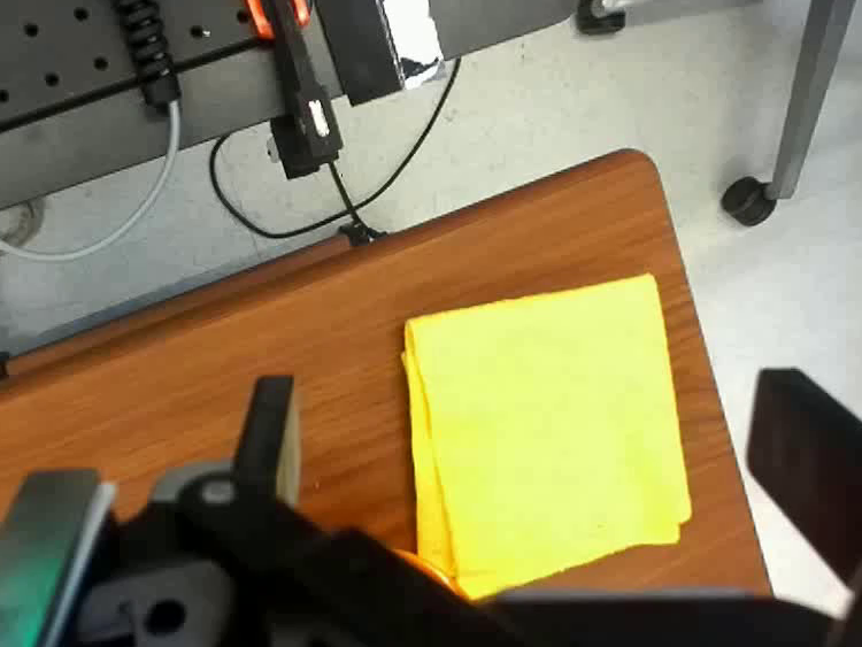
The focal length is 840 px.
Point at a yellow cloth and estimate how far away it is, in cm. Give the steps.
Location: (547, 440)
Endpoints: (516, 300), (565, 568)
Size in pixels = sqrt((565 - 516)^2 + (568 - 300)^2) = 272 px
Physical size: about 15.6 cm
Depth = focal length * physical size / size in pixels = 840 * 15.6 / 272 = 48.2 cm
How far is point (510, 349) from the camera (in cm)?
45.3
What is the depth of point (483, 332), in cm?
44.9
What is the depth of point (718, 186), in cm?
131.0
